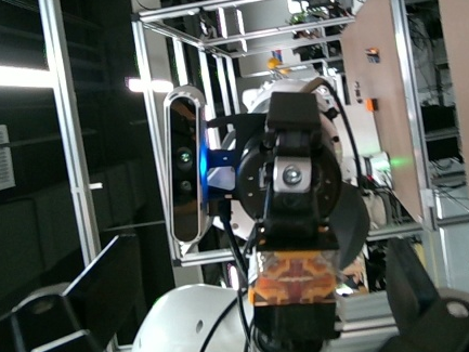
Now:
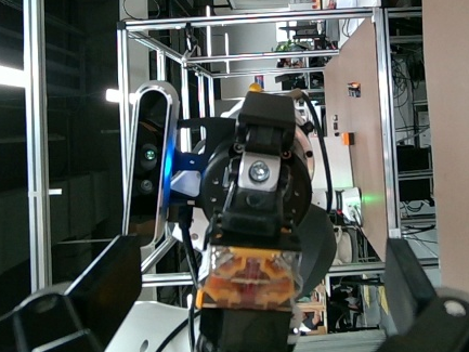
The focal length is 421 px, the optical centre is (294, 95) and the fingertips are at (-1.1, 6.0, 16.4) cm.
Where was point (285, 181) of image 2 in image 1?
[317, 180]
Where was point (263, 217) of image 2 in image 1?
[301, 220]
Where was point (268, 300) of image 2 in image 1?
[313, 294]
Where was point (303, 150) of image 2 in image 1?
[330, 136]
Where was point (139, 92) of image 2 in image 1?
[168, 98]
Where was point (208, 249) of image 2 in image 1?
[254, 253]
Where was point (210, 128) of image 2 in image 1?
[238, 125]
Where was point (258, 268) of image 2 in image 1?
[302, 267]
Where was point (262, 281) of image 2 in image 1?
[306, 278]
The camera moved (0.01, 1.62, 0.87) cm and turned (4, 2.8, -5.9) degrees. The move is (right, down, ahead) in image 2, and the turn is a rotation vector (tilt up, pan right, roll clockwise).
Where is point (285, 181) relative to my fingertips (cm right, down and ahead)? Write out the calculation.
Same point in image 1: (317, 180)
Lens distortion: small
With the camera's turn undone = (317, 180) rotated by (-4, -2.8, 5.9) degrees = (286, 212)
Parallax in y = 212 - 181 = 31 px
Pixels from centre = 212 - 95 = 117 px
Depth = (focal length · move down - pixels from centre · move ahead) / parallax = (421 · 1.62 - 117 · 0.87) / 31 = (682.02 - 101.79) / 31 = 580.23 / 31 = 18.7 cm
Right of the camera = (x - centre x) · depth / focal length = (285 - 294) · 18.7 / 421 = -0.4 cm
Down from the camera = (y - centre y) · depth / focal length = (181 - 95) · 18.7 / 421 = 3.8 cm
Offset = (right, down, depth) - fingertips = (-0.4, 3.8, 18.7) - (-1.1, 6.0, 16.4) = (0.7, -2.2, 2.3) cm
Between the fingers? no
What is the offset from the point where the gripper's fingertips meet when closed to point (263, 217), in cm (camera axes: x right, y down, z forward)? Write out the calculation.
Same point in image 1: (301, 220)
Lens distortion: small
With the camera's turn undone = (301, 220) rotated by (-4, -2.8, 5.9) degrees = (266, 252)
Parallax in y = 252 - 217 = 35 px
Pixels from centre = 252 - 95 = 157 px
Depth = (focal length · move down - pixels from centre · move ahead) / parallax = (421 · 1.62 - 157 · 0.87) / 35 = (682.02 - 136.59) / 35 = 545.43 / 35 = 15.6 cm
Right of the camera = (x - centre x) · depth / focal length = (263 - 294) · 15.6 / 421 = -1.1 cm
Down from the camera = (y - centre y) · depth / focal length = (217 - 95) · 15.6 / 421 = 4.5 cm
Offset = (right, down, depth) - fingertips = (-1.1, 4.5, 15.6) - (-1.1, 6.0, 16.4) = (0.0, -1.5, -0.8) cm
Between the fingers? maybe
